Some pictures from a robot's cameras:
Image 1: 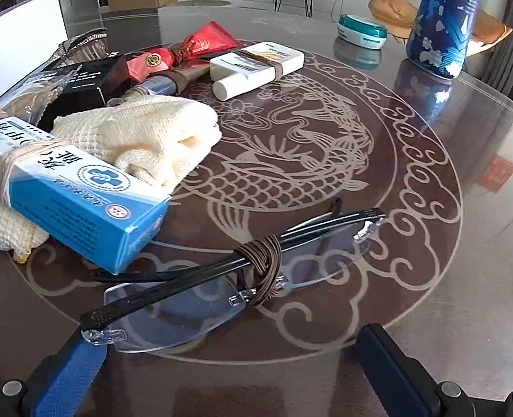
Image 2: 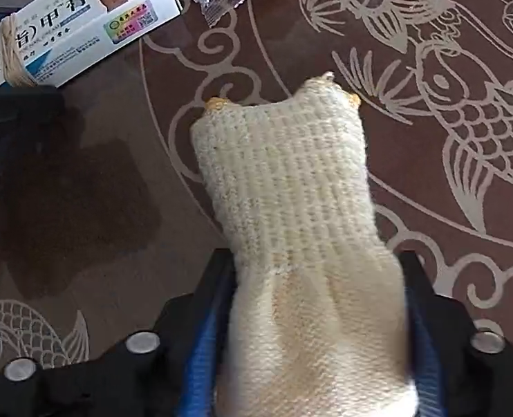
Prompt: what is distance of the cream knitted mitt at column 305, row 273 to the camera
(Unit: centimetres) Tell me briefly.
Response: 10.2cm.

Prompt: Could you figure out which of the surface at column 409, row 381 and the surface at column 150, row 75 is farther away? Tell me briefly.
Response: The surface at column 150, row 75 is the farther one.

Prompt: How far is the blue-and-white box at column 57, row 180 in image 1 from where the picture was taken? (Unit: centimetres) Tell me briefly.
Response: About 9.9cm.

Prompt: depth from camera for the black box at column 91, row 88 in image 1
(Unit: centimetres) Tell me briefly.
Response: The depth is 16.4cm.

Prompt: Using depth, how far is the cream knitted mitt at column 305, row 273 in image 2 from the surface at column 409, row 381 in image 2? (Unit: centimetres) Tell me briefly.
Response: Roughly 3.6cm in a straight line.

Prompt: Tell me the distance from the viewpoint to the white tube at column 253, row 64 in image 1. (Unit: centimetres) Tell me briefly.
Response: Somewhere near 23.2cm.

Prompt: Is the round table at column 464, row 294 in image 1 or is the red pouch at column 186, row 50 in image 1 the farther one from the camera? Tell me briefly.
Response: the red pouch

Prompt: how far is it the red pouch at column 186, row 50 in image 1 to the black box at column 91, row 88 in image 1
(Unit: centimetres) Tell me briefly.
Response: roughly 11.1cm

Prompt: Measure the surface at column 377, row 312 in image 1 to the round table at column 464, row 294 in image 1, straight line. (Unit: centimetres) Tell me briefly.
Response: It's about 6.1cm.

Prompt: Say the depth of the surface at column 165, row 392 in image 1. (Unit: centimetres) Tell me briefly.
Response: 9.2cm, roughly.

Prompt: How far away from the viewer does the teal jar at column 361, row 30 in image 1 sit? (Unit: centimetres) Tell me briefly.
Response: It's 33.0cm away.

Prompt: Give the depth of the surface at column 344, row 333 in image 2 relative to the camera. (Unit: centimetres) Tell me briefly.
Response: 9.2cm from the camera.

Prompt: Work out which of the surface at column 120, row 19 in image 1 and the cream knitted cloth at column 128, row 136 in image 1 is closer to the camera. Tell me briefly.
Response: It's the cream knitted cloth at column 128, row 136 in image 1.

